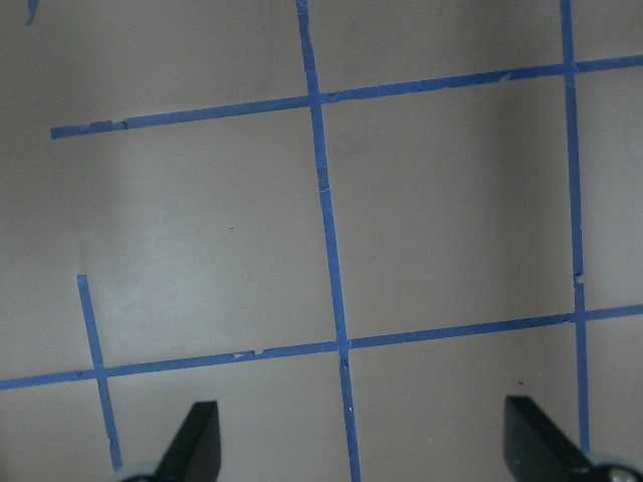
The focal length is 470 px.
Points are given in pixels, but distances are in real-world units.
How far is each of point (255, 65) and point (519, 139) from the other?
0.255 m

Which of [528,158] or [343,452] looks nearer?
[528,158]

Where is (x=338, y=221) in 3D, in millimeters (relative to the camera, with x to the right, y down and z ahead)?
(14, -19, 451)

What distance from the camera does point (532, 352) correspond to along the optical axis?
1.548 feet

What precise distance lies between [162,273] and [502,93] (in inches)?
14.40

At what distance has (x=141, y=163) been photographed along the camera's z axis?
441 mm

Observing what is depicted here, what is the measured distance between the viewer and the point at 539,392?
479 millimetres

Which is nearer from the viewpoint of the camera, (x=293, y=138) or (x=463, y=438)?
(x=293, y=138)

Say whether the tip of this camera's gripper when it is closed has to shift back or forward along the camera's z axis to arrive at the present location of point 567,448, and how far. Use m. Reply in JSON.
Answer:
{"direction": "back", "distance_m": 0.047}

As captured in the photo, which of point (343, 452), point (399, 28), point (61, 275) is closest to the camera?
point (399, 28)

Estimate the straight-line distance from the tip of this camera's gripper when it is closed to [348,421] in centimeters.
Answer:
34.7

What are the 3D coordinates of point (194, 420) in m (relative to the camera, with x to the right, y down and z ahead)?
(-0.036, 0.051, 0.132)

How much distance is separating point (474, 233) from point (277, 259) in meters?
0.193

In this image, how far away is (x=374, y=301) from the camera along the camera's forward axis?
463 mm

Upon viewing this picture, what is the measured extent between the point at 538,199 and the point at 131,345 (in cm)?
42.5

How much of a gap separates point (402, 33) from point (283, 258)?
0.235 metres

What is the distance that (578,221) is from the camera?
452 mm

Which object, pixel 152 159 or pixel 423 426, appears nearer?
pixel 152 159

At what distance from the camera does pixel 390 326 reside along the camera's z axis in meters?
0.467

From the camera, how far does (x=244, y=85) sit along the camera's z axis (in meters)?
0.431

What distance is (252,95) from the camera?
432 millimetres

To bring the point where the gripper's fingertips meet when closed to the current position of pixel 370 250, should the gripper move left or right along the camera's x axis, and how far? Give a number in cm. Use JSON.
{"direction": "right", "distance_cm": 3.4}

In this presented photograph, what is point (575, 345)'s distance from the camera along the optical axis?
0.471 meters

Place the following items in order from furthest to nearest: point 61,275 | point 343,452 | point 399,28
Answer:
point 343,452 → point 61,275 → point 399,28

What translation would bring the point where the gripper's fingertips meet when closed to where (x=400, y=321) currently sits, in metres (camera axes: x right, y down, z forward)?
(0.065, 0.023, 0.306)

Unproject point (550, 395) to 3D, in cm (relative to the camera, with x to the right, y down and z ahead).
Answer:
(23.3, 15.8, 47.9)

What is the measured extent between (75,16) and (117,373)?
342 millimetres
